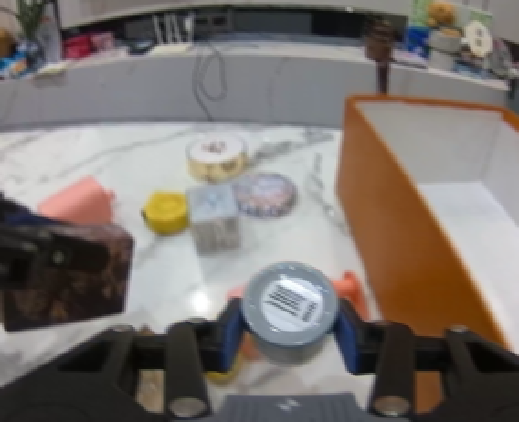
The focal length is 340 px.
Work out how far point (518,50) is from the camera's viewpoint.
Around 46.8 in.
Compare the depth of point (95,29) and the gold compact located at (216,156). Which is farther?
Point (95,29).
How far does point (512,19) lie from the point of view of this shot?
Around 43.5 in.
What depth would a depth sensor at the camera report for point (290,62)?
Around 50.9 in.
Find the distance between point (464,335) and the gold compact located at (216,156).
Around 14.4 in.
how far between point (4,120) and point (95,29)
Around 33.9 in.
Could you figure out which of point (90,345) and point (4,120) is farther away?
Point (4,120).
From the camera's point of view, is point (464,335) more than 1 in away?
Yes.
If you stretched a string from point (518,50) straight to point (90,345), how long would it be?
Around 73.6 in.
